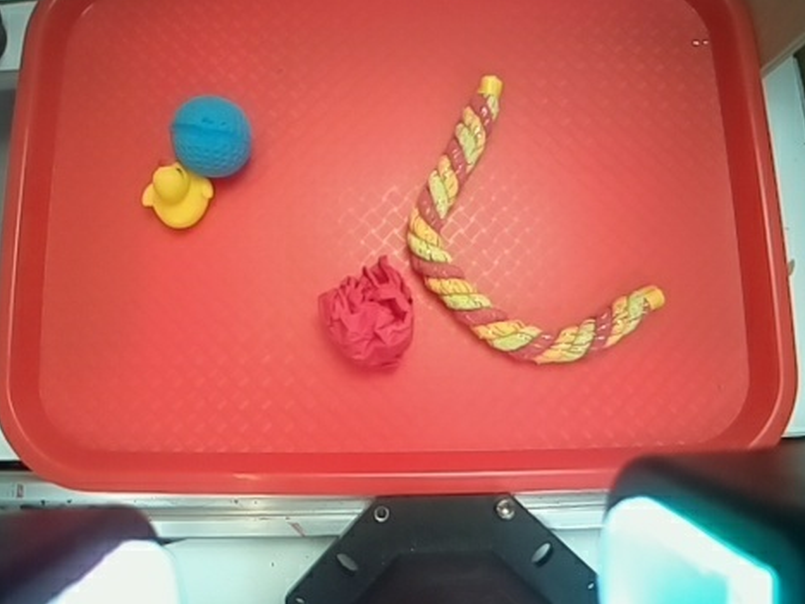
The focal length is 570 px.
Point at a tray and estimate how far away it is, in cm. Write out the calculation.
Location: (387, 424)
Edges: (6, 215), (778, 215)
Size in the image = 778 - 6 = 772 px
Physical size ≈ 39.3 cm
Depth = focal length · physical size / size in the image = 570 · 39.3 / 772 = 29.0 cm
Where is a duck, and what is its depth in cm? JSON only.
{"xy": [179, 197], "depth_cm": 27.7}
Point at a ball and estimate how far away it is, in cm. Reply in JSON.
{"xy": [210, 135], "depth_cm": 26.5}
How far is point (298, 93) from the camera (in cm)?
29.7
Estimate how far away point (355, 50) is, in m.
0.300
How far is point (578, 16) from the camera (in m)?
0.306
